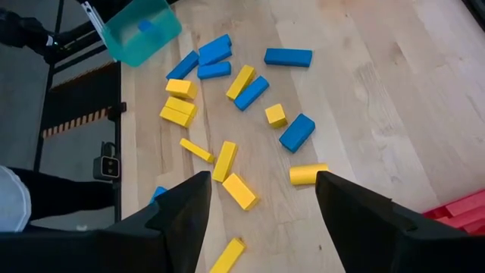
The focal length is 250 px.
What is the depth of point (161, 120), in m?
0.56
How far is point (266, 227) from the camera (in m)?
0.41
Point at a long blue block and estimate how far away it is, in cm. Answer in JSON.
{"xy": [289, 57], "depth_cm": 47.7}
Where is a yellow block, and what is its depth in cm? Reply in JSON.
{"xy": [246, 74], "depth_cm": 49.6}
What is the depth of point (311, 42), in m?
0.48
